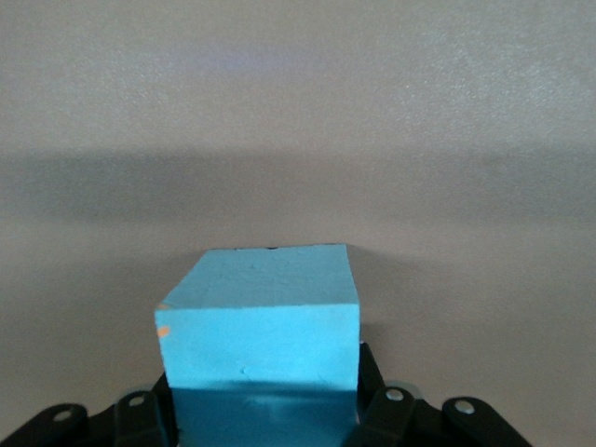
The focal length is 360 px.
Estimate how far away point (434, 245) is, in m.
0.16
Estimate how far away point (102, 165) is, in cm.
15.7
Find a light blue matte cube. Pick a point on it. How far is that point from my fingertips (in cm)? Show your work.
Where the fingertips would meet: at (276, 356), depth ≈ 16.4 cm
Light blue matte cube: at (259, 326), depth ≈ 10.5 cm
Forward = object depth - fingertip depth = 10.5 - 16.4 = -5.9 cm
Right of the fingertips ≈ -0.1 cm
Down from the fingertips ≈ -3.0 cm
Distance = √(forward² + right² + down²) = √((-5.9)² + (-0.1)² + (-3.0)²) = 6.6 cm
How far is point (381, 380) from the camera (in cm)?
12.3
